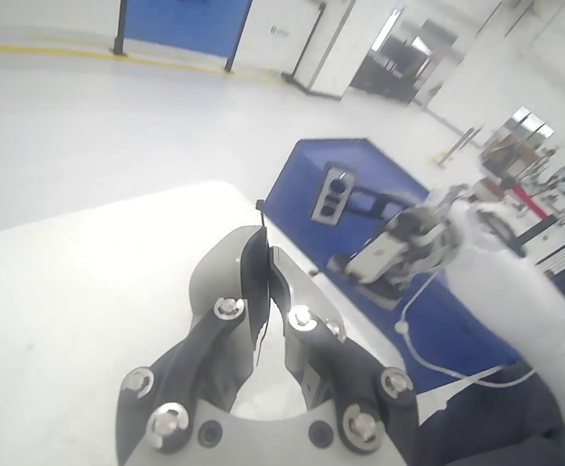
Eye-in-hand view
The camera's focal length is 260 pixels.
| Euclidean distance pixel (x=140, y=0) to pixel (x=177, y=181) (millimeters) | 1995 |
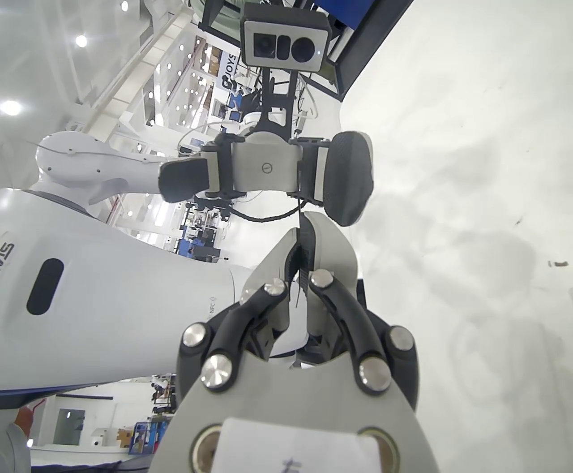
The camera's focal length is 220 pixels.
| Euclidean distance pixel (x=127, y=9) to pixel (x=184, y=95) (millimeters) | 1850 |
